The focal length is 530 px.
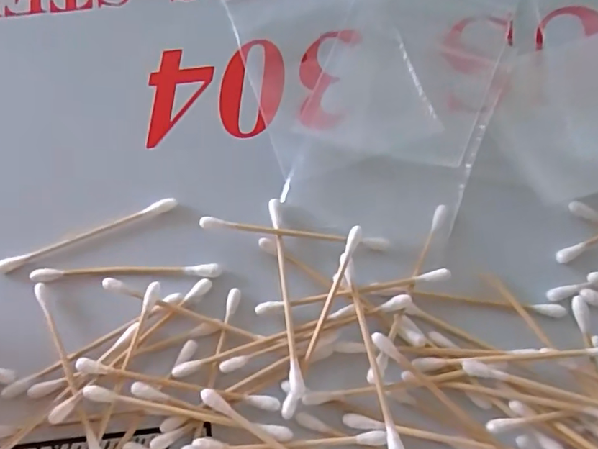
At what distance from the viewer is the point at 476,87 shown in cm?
21.9

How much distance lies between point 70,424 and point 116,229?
0.072 m

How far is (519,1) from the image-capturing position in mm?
236

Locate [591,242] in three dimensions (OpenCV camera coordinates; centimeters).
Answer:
(11.2, 0.7, 20.4)

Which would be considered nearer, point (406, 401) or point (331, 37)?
point (406, 401)

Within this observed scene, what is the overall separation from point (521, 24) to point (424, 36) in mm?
43

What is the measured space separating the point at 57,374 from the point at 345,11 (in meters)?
0.186

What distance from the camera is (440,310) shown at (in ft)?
0.650

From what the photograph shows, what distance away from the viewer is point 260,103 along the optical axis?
0.221 m

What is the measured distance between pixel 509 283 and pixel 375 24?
0.120 metres

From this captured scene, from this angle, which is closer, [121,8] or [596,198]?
[596,198]

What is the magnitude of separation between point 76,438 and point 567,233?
19.7cm

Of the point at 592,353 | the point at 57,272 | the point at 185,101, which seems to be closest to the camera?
the point at 592,353

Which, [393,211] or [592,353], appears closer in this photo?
[592,353]

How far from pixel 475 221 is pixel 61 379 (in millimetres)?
164

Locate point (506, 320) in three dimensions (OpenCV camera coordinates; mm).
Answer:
(77, 36, 198)

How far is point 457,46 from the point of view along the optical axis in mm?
226

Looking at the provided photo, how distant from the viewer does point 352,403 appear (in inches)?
7.38

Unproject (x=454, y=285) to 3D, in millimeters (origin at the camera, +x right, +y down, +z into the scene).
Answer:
(58, 23, 198)

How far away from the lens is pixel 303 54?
0.747ft

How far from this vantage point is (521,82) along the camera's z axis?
0.726 ft

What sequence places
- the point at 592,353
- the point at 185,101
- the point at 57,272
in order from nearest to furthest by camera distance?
1. the point at 592,353
2. the point at 57,272
3. the point at 185,101

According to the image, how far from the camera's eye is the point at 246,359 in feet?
0.619
